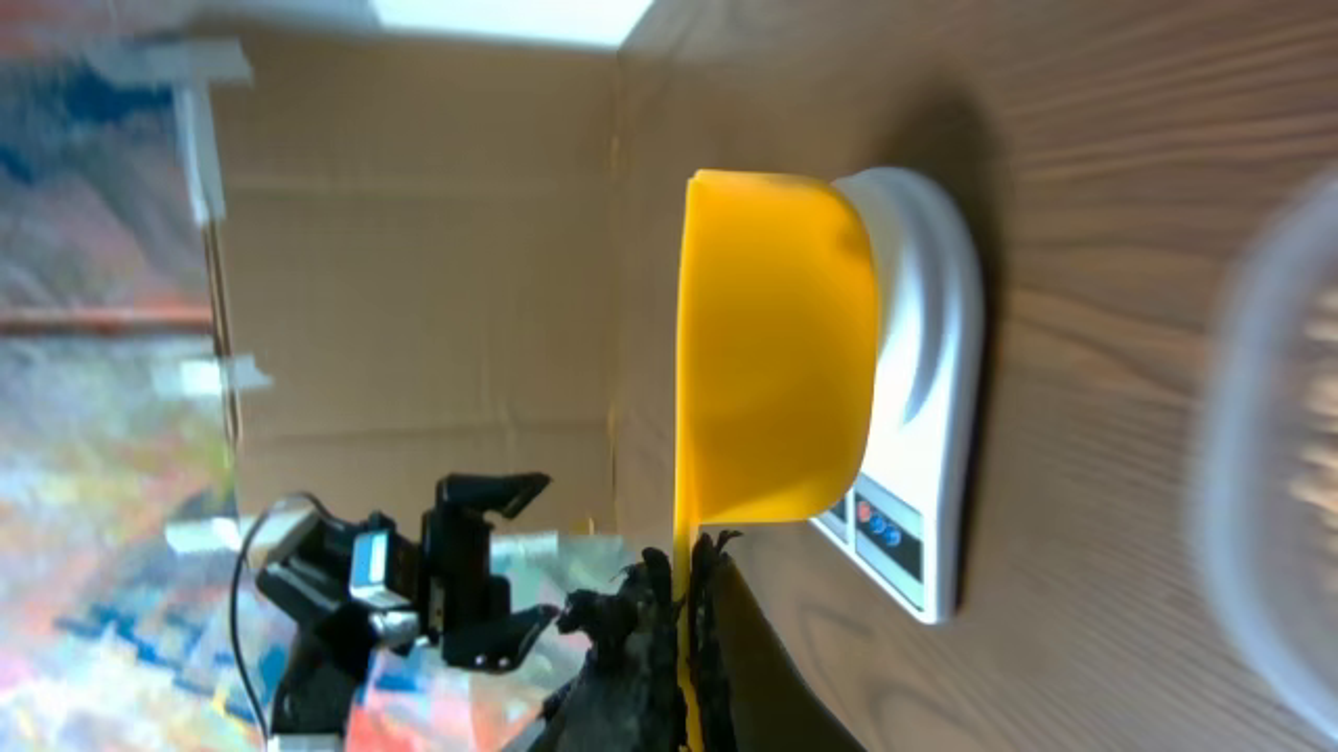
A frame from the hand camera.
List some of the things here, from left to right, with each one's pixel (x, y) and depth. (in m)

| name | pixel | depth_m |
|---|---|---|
| colorful painting | [97, 224] | 0.957 |
| colorful painting | [113, 638] | 1.071 |
| cardboard sheet | [419, 266] | 1.045 |
| white kitchen scale | [900, 521] | 0.343 |
| clear plastic bowl | [1265, 519] | 0.198 |

